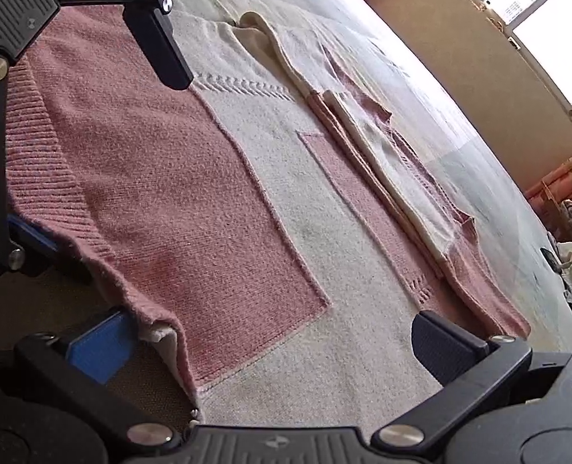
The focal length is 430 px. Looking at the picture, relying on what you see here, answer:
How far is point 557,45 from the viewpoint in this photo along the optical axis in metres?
2.085

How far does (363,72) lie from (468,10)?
2.138 metres

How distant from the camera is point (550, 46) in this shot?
211.2 cm

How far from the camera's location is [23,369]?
0.077 metres

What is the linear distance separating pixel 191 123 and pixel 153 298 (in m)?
0.133

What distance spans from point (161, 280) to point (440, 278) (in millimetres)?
298

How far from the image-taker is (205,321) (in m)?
0.201

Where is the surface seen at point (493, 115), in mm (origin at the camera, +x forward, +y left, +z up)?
(2325, -1272, 695)

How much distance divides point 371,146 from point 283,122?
0.474ft

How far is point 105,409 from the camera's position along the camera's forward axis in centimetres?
6.5

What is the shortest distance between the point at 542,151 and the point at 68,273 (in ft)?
8.785

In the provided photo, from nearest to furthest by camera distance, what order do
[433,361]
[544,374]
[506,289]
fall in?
[544,374], [433,361], [506,289]

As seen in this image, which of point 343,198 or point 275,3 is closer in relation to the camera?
point 343,198

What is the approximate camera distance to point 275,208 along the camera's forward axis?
0.958 feet

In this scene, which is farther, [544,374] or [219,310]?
[219,310]

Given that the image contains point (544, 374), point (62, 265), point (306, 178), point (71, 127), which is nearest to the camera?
point (544, 374)

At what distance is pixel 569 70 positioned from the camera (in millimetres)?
2087

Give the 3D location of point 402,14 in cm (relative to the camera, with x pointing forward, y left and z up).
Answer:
(242.4, -75.9, 138.7)

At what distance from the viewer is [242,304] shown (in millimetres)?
224

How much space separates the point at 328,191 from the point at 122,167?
18.5 centimetres

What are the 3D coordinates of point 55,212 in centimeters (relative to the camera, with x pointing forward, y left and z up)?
(17.8, 10.6, 0.8)

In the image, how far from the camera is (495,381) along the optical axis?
73mm

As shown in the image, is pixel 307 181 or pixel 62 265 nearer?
pixel 62 265
